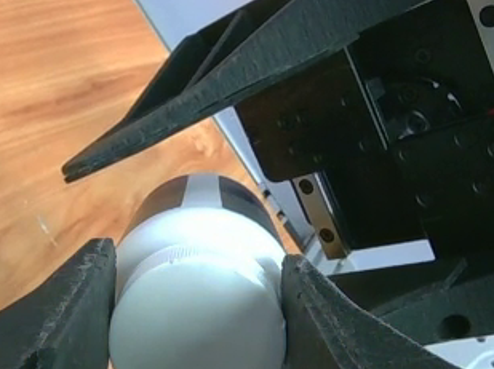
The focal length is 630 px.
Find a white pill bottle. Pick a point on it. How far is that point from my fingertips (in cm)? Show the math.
Where the fingertips would meet: at (200, 265), depth ~ 14.9 cm
White pill bottle: at (199, 326), depth ~ 13.3 cm
Ahead = object depth - fingertip depth = 13.3 - 14.9 = -1.6 cm
Right of the fingertips ~ 0.0 cm
Down from the fingertips ~ 1.1 cm
Straight-line distance = sqrt(ahead**2 + right**2 + down**2) = sqrt((-1.6)**2 + 0.0**2 + 1.1**2) = 1.9 cm
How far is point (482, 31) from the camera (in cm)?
17.0
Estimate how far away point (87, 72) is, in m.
0.54
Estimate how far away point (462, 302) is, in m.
0.17
